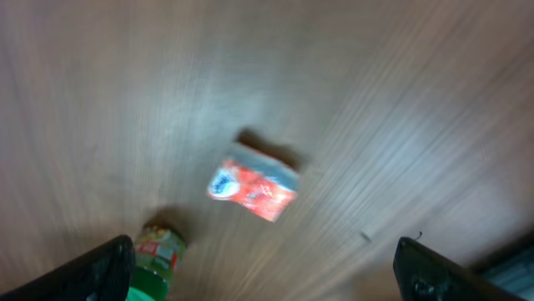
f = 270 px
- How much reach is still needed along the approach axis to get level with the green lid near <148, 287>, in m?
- roughly 0.132 metres
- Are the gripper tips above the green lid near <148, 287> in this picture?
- yes
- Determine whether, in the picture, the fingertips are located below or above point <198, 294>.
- above
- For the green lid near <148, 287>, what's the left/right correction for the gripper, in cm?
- left: 12.7 centimetres
